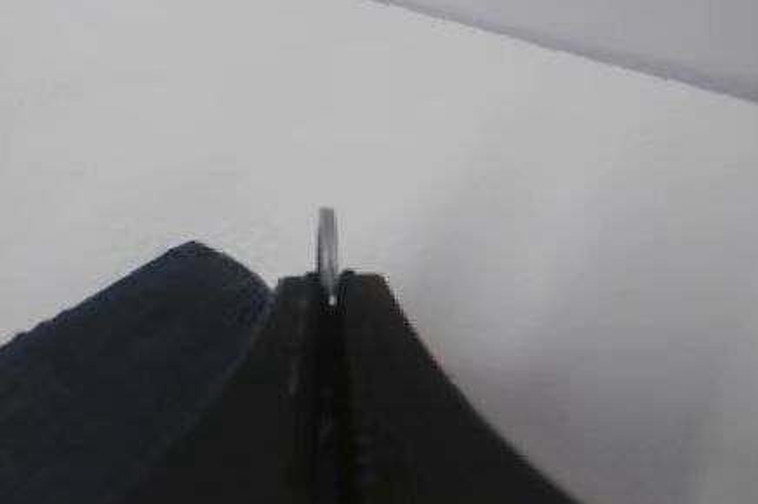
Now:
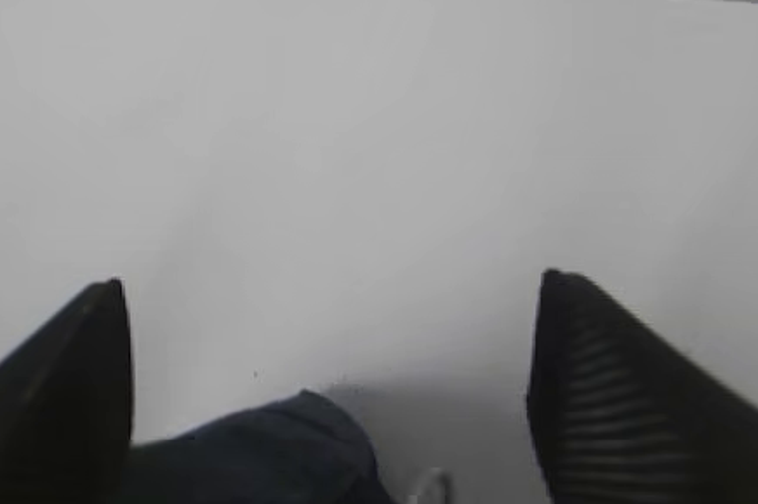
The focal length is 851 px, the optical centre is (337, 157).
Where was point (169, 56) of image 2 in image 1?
[111, 29]
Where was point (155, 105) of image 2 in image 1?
[94, 74]
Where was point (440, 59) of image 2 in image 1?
[421, 83]
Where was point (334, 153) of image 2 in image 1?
[310, 152]
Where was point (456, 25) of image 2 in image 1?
[436, 55]
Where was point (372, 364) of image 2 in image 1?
hidden
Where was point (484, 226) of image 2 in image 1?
[470, 238]
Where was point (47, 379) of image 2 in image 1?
on the gripper
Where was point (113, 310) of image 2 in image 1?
on the gripper
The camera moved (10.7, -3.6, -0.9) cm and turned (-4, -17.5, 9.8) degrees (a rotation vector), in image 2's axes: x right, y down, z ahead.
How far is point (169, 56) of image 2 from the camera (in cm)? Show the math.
Match in image 1: (111, 29)
Lens distortion: small
Without the rotation = (111, 29) rotated by (4, 17.5, -9.8) degrees = (351, -9)
Shift in x = 351 - 169 = 182 px
Pixels from centre = 351 - 337 = 14 px
Depth = (focal length * move right - pixels from centre * move ahead) / shift = (851 * 10.7 - 14 * (-0.9)) / 182 = (9105.7 - (-12.6)) / 182 = 9118.3 / 182 = 50.1 cm
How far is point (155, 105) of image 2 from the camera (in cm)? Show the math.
Match in image 1: (94, 74)
Lens distortion: small
Without the rotation = (94, 74) rotated by (4, 17.5, -9.8) degrees = (343, 37)
Shift in x = 343 - 155 = 188 px
Pixels from centre = 343 - 337 = 6 px
Depth = (focal length * move right - pixels from centre * move ahead) / shift = (851 * 10.7 - 6 * (-0.9)) / 188 = (9105.7 - (-5.4)) / 188 = 9111.1 / 188 = 48.5 cm
